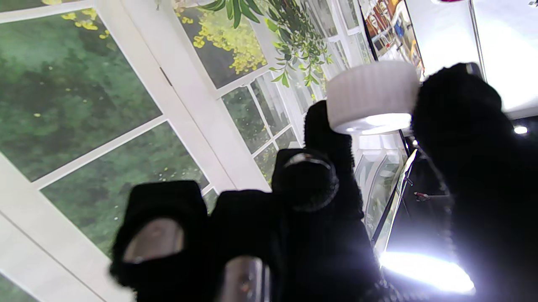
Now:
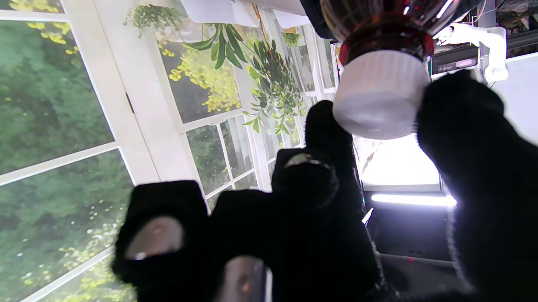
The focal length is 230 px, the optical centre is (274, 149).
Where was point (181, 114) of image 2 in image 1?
[213, 80]
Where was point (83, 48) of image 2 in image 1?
[113, 30]
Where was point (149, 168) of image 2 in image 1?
[197, 135]
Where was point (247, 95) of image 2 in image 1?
[270, 50]
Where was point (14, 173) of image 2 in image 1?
[92, 153]
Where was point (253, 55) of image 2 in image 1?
[268, 6]
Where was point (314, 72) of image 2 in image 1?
[334, 13]
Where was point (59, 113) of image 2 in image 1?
[111, 95]
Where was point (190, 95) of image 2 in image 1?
[216, 60]
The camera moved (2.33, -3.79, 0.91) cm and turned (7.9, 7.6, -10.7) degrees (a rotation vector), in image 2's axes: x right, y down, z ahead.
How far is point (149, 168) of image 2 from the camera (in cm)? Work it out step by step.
In image 1: (197, 135)
Lens distortion: small
With the camera's turn undone = (197, 135) rotated by (-7.9, -7.6, 10.7) degrees = (163, 149)
Disparity in y = 149 - 168 = -19 px
Pixels from centre = 149 - 149 = 0 px
Depth = (focal length · move down - pixels from centre · move ahead) / disparity = (230 · (-3.79) - 0 · 0.91) / (-19) = (-871.7 - 0) / (-19) = -871.7 / (-19) = 45.9 cm
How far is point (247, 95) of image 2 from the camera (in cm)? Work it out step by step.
In image 1: (270, 50)
Lens distortion: small
With the camera's turn undone = (270, 50) rotated by (-7.9, -7.6, 10.7) degrees = (255, 83)
Disparity in y = 83 - 95 = -12 px
Pixels from centre = 83 - 149 = -66 px
Depth = (focal length · move down - pixels from centre · move ahead) / disparity = (230 · (-3.79) - (-66) · 0.91) / (-12) = (-871.7 - (-60.06)) / (-12) = -811.64 / (-12) = 67.6 cm
